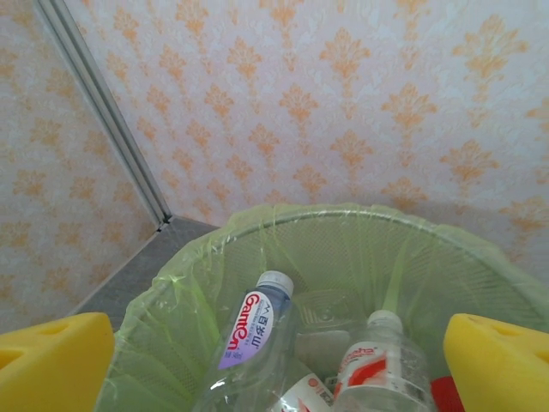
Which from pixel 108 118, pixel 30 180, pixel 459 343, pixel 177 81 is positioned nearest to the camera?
pixel 459 343

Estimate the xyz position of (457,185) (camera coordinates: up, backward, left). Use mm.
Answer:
(21, -407, -219)

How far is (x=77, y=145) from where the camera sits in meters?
0.649

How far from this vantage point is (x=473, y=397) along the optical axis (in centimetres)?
8.2

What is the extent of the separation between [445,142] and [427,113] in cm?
4.0

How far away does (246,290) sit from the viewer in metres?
0.277

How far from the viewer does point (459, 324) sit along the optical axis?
8.7cm

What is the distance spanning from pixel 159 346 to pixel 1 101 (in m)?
0.540

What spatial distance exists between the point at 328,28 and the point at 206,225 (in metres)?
0.500

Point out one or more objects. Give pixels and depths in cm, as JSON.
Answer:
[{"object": "purple-and-white label", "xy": [256, 330], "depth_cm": 23.9}, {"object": "red-and-white label", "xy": [377, 365], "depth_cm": 22.5}]

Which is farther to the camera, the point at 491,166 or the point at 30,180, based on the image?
the point at 30,180

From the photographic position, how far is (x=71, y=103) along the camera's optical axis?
62.5cm

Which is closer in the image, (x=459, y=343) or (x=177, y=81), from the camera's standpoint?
(x=459, y=343)

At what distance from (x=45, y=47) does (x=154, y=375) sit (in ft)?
1.993

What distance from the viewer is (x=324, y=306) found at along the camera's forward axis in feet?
1.036

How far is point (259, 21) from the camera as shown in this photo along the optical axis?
0.408 metres

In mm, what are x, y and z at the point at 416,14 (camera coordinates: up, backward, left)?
(182, -321, -134)

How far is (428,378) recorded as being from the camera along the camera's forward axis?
22.8 cm
